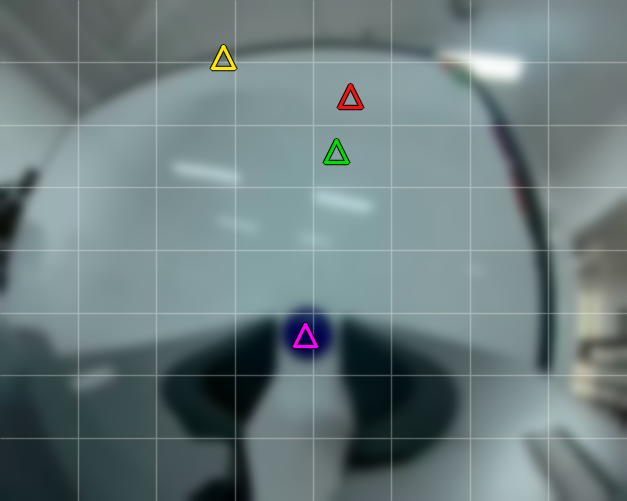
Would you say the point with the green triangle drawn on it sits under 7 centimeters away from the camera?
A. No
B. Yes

A.

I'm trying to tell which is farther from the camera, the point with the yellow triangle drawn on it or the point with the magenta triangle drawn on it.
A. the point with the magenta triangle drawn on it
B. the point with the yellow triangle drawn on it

B.

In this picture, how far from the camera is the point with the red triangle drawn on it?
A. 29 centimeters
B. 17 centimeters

B.

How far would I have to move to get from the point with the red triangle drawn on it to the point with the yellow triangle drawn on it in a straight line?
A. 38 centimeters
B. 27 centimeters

B.

